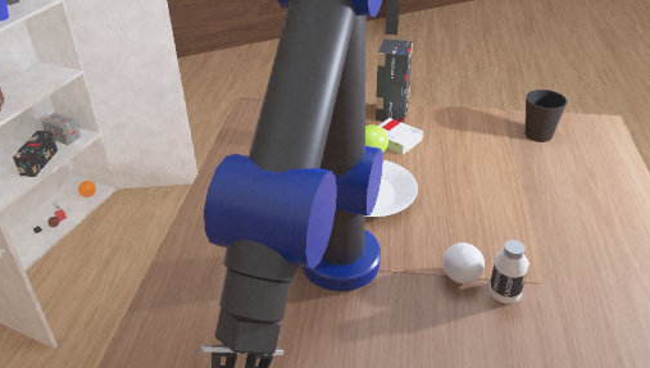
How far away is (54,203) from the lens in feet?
7.733

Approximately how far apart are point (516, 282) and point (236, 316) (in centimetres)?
51.6

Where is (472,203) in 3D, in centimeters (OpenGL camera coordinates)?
(28.7, -3.6, -118.6)

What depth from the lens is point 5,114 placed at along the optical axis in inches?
73.24

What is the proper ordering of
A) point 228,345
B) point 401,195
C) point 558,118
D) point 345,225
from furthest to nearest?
point 558,118 → point 401,195 → point 345,225 → point 228,345

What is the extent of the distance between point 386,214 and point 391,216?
0.034m

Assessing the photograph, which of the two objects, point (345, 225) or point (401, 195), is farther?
point (401, 195)

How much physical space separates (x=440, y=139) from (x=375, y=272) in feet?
1.499

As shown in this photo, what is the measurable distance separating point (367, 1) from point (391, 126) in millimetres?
694

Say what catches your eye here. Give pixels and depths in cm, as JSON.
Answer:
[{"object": "ball", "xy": [463, 263], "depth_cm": 98.3}, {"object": "bottle", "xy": [509, 272], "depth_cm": 95.0}, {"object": "cup", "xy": [540, 117], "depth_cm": 130.0}, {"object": "box", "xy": [400, 135], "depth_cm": 133.2}]

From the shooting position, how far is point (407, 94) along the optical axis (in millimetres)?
1392

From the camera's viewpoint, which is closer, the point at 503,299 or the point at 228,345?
the point at 228,345

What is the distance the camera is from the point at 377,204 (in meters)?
1.181

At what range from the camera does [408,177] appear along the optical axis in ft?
4.008

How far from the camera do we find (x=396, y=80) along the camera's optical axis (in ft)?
4.415

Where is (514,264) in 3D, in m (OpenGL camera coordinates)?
(0.291, -0.123, -0.946)

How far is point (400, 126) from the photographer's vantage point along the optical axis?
1361mm

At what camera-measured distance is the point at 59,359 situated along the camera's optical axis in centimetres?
180.2
